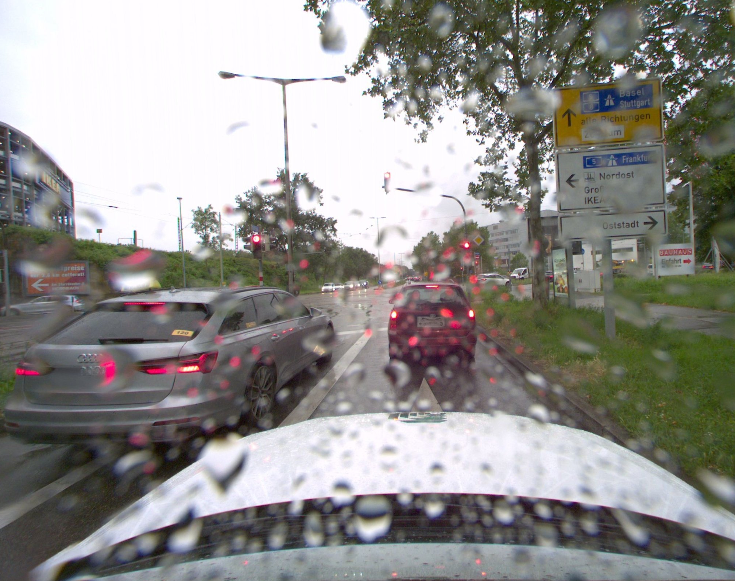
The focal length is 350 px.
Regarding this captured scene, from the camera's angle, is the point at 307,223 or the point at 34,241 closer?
the point at 34,241

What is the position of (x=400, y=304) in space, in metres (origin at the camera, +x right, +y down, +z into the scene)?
(0.63, 0.24, 6.26)

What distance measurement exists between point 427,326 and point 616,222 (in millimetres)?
4082

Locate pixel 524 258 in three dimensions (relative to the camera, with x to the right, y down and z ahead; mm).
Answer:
(3203, -637, 6778)

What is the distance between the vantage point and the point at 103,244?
4065 cm

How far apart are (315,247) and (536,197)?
57.9m

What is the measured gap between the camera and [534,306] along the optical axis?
9952mm

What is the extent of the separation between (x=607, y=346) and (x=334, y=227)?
63432 millimetres

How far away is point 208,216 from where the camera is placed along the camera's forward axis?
5018 centimetres

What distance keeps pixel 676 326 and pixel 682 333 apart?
1106 millimetres

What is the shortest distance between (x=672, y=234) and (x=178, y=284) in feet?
133

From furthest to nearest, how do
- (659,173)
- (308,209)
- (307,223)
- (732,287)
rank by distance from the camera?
(308,209)
(307,223)
(732,287)
(659,173)

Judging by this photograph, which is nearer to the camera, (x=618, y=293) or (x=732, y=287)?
(x=732, y=287)

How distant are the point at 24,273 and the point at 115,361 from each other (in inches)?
1500

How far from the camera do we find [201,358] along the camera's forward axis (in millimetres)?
3298

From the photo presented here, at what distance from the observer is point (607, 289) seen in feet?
66.2

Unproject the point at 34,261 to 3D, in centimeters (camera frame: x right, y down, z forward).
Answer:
(-2663, -243, 3255)

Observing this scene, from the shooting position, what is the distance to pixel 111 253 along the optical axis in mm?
39132

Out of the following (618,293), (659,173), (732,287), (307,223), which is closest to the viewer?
(659,173)

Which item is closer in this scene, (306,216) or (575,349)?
(575,349)

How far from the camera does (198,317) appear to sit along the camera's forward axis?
341 cm

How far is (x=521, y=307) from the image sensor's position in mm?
10534

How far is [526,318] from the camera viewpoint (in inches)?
377
